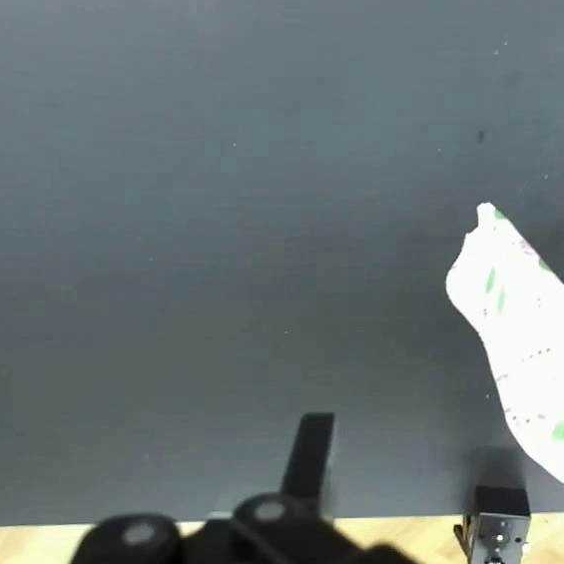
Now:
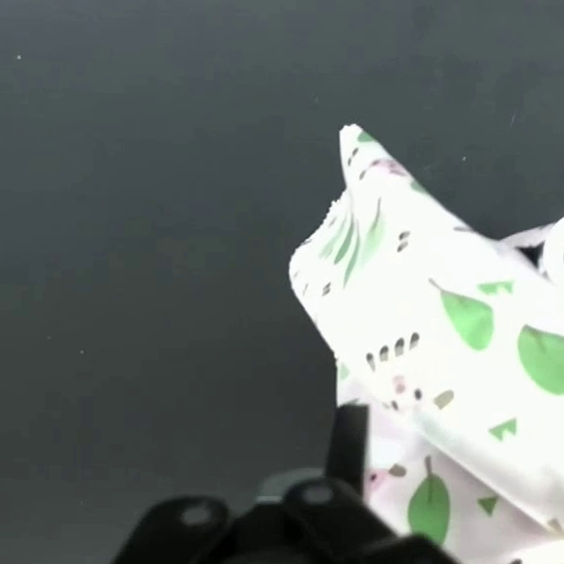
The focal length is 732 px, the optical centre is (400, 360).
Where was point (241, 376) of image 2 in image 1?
[396, 338]
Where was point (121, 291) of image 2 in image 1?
[311, 290]
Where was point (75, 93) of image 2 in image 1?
[274, 163]
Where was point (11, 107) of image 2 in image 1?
[232, 177]
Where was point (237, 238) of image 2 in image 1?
[389, 246]
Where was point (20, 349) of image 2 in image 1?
[245, 334]
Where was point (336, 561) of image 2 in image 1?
on the gripper
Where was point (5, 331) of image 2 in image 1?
[235, 323]
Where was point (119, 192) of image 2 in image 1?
[307, 224]
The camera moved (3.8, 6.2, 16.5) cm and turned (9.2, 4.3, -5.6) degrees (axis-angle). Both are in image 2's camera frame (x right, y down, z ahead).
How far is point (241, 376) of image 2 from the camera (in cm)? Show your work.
In image 1: (396, 338)
Lens distortion: small
Corrected for the turn = (396, 338) rotated by (-9.2, -4.3, 5.6) degrees = (337, 453)
Parallax in x = 337 - 241 = 96 px
Pixels from centre = 337 - 400 = -63 px
Depth = (focal length × move right - pixels from centre × move ahead) / parallax = (732 × 3.8 - (-63) × 16.5) / 96 = (2781.6 - (-1039.5)) / 96 = 3821.1 / 96 = 39.8 cm
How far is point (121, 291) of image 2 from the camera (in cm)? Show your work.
In image 1: (311, 290)
Lens distortion: small
Corrected for the turn = (311, 290) rotated by (-9.2, -4.3, 5.6) degrees = (257, 396)
Parallax in x = 257 - 121 = 136 px
Pixels from centre = 257 - 400 = -143 px
Depth = (focal length × move right - pixels from centre × move ahead) / parallax = (732 × 3.8 - (-143) × 16.5) / 136 = (2781.6 - (-2359.5)) / 136 = 5141.1 / 136 = 37.8 cm
